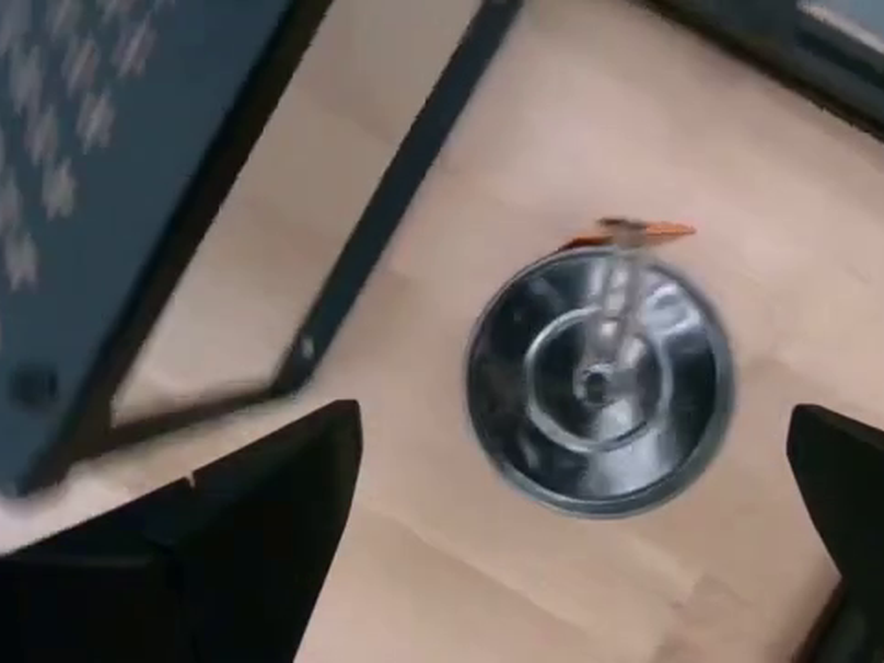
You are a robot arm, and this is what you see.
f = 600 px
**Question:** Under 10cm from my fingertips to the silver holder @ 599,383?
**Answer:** Yes

